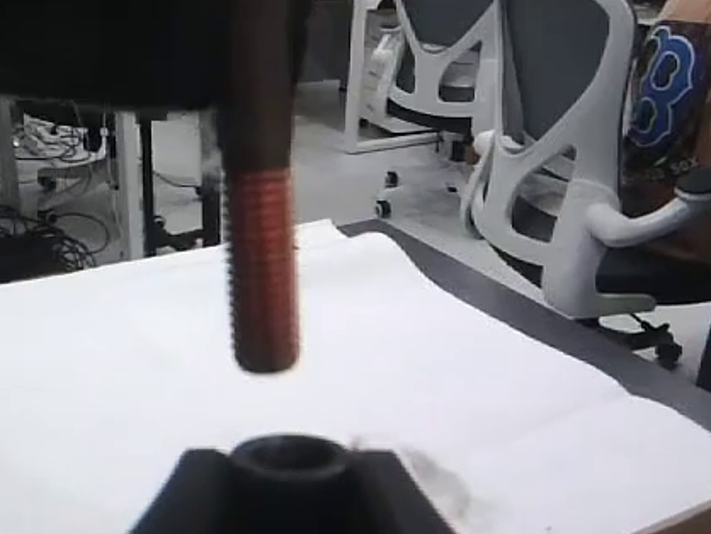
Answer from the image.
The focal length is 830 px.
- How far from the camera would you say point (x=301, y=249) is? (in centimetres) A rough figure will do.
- 87 centimetres
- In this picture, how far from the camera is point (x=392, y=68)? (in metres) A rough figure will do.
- 3.18 metres
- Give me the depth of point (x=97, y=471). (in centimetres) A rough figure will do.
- 52 centimetres
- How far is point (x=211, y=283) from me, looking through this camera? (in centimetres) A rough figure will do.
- 79 centimetres
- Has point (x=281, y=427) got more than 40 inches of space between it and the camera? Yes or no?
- no
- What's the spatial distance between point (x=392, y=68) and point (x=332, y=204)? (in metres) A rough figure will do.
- 0.55 metres
